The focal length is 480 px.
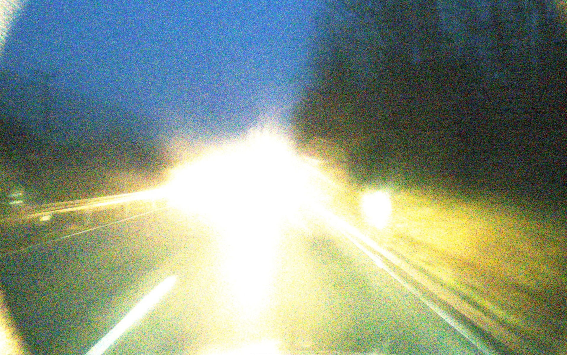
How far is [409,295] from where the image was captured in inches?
246

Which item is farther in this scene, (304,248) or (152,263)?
(304,248)

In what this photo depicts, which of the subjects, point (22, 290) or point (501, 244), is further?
point (501, 244)

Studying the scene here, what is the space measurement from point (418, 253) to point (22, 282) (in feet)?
21.0

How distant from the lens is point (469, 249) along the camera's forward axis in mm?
8184

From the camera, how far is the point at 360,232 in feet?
42.7

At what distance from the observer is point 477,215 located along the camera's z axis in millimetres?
9842

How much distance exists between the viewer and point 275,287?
658 centimetres

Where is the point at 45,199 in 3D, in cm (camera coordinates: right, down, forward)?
(-561, 55, 1100)

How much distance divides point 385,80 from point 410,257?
18.0 meters

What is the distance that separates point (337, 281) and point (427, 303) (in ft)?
4.75

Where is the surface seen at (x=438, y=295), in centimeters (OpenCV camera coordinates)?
(200, 152, 631)

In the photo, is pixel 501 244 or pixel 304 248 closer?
pixel 501 244

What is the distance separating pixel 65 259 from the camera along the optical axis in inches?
337

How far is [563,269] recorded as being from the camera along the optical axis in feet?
19.5

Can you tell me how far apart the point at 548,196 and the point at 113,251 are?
8269mm

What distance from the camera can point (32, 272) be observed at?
7281mm

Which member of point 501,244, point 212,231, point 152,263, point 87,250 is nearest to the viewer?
point 501,244

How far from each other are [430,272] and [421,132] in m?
15.2

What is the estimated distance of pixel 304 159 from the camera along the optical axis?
71.6 m

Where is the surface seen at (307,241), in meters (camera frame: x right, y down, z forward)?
(0.45, 1.49, 11.25)

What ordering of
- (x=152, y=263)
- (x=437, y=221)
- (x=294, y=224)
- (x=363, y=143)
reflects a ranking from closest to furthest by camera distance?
(x=152, y=263), (x=437, y=221), (x=294, y=224), (x=363, y=143)

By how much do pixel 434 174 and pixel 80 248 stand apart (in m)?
12.5
